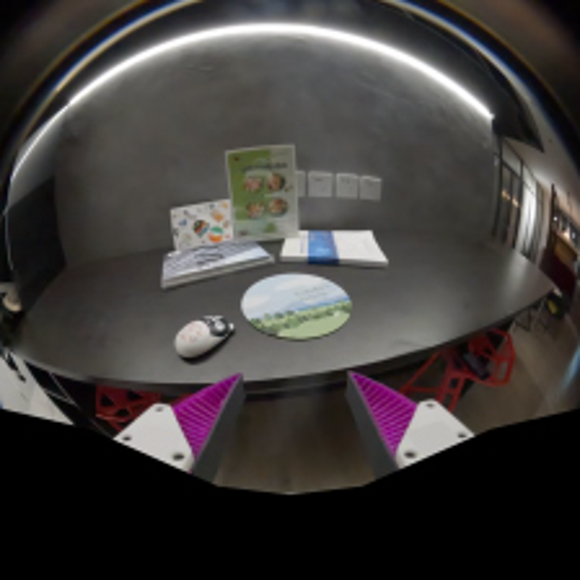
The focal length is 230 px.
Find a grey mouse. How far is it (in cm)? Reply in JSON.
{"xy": [203, 335], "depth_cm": 32.4}
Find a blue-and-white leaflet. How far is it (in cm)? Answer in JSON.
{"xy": [340, 249], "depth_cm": 64.1}
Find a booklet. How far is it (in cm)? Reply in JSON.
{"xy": [213, 262], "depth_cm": 59.0}
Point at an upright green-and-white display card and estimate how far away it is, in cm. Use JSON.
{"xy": [260, 190], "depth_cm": 65.7}
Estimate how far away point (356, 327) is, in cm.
38.3
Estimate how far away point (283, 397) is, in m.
1.174
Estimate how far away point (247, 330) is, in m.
0.381
